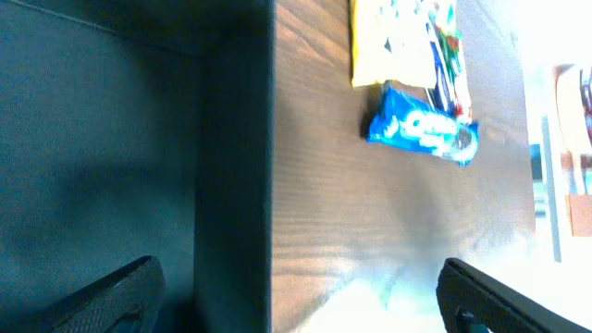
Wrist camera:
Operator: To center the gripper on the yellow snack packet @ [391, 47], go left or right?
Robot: Right.
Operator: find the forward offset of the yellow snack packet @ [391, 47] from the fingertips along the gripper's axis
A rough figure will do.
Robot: 22 centimetres.
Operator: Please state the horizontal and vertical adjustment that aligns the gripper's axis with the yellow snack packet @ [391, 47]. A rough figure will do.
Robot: Right: 9 centimetres, up: 5 centimetres.
